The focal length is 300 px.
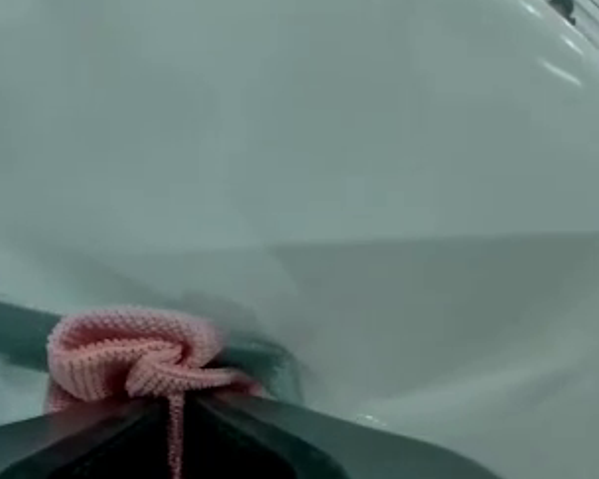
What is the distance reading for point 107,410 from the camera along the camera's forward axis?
73mm

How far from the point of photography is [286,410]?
8.9 cm

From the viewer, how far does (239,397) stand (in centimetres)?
9.7

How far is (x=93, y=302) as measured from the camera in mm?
98

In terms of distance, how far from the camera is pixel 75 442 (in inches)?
1.98

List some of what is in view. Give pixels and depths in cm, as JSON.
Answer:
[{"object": "scrubber", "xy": [129, 349], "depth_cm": 8.9}]

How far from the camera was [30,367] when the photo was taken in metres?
0.080

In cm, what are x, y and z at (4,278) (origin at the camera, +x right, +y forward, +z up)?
(-14.0, 9.6, -2.1)

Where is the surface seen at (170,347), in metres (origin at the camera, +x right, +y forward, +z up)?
(-0.044, 0.095, -0.040)

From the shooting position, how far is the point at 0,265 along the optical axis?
9.4 cm

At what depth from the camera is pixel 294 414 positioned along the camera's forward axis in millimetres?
87
